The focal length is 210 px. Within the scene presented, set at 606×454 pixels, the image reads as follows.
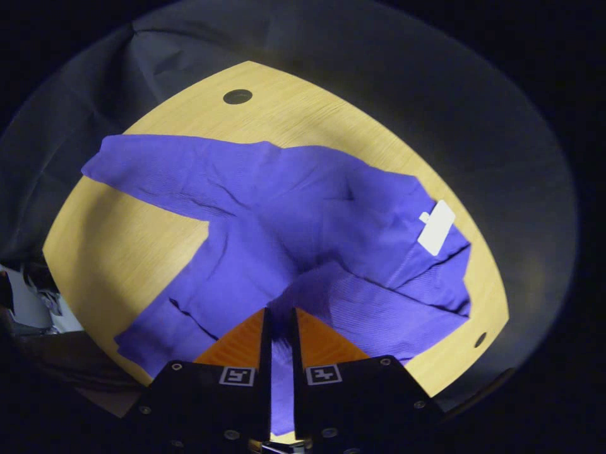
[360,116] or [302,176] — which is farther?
[360,116]

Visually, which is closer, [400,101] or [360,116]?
[400,101]

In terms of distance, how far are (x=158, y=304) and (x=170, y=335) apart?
0.177ft

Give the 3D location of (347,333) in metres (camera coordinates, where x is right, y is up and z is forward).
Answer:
(0.067, -0.165, 0.240)

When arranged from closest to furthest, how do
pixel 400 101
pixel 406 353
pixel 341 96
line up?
1. pixel 400 101
2. pixel 406 353
3. pixel 341 96

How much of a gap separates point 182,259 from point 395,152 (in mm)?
390

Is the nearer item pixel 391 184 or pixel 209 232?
pixel 209 232

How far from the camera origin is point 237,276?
242 millimetres

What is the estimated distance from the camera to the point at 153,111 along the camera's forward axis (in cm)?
27.3

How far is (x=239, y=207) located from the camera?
255 millimetres

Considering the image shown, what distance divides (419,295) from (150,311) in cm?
41.6

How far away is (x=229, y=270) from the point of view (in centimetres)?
24.2

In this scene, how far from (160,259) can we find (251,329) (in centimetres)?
21.3

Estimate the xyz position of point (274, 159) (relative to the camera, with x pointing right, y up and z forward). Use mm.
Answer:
(-39, 109, 274)

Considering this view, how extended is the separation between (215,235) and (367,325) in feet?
0.833

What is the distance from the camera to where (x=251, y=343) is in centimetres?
9.0

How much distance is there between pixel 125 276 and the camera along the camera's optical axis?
22.0 cm

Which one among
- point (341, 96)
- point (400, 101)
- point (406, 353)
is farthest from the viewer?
point (341, 96)

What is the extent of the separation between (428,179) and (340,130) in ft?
0.613

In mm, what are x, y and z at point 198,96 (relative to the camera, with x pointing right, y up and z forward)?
(-195, 305, 286)

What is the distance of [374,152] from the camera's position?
306 millimetres

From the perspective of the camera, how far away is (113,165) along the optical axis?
0.237 metres

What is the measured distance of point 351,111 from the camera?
1.016ft
